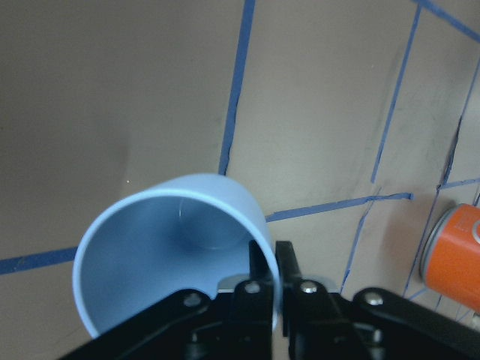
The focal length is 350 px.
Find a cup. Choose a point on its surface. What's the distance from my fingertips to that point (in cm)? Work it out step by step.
Where the fingertips would meet: at (271, 263), depth ~ 15.9 cm
Cup: at (177, 235), depth ~ 22.8 cm
Ahead = object depth - fingertip depth = 22.8 - 15.9 = 6.9 cm
Right of the fingertips ~ -5.6 cm
Down from the fingertips ~ -0.1 cm
Straight-line distance = sqrt(ahead**2 + right**2 + down**2) = sqrt(6.9**2 + (-5.6)**2 + (-0.1)**2) = 8.9 cm
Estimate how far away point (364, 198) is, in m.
0.453
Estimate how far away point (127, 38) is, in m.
0.210
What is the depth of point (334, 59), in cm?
33.4
